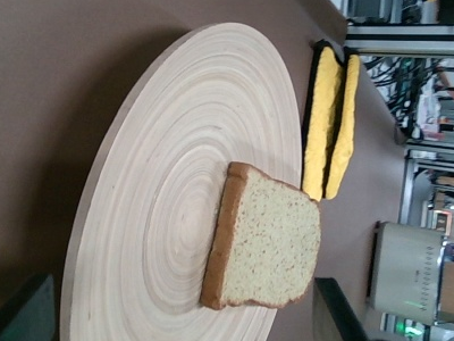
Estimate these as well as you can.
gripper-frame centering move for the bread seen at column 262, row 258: 54mm to the right and 78mm down.
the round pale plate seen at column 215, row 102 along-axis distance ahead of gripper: 174mm.
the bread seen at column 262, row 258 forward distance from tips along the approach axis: 213mm.
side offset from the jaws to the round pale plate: 12mm to the right.
